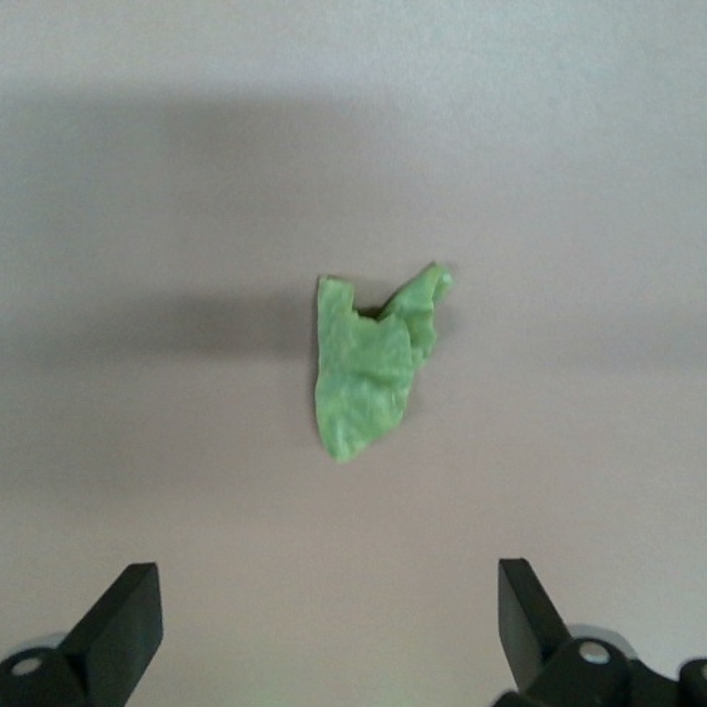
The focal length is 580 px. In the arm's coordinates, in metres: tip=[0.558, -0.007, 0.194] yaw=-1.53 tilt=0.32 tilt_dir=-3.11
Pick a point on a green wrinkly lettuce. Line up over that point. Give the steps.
Green wrinkly lettuce: at (370, 372)
Where the gripper would land: (347, 329)
Error right in the picture ≈ 0.013 m
Error up in the picture ≈ -0.028 m
Picture right, in the arm's axes = (cos(yaw), sin(yaw)) = (cos(-1.53), sin(-1.53)) = (0.041, -0.999)
Picture up, in the arm's axes = (-sin(yaw), cos(yaw)) = (0.999, 0.041)
Move = error right × picture right + error up × picture up = 0.013 × (0.041, -0.999) + (-0.028) × (0.999, 0.041) = (-0.027, -0.014) m
New position = tip + move = (0.558, -0.007) + (-0.027, -0.014) = (0.531, -0.021) m
Length of the move = √((-0.027)² + (-0.014)²) = 0.030 m
Lined up before moving (within 0.02 m)? 0.030 ≥ 0.02, so no
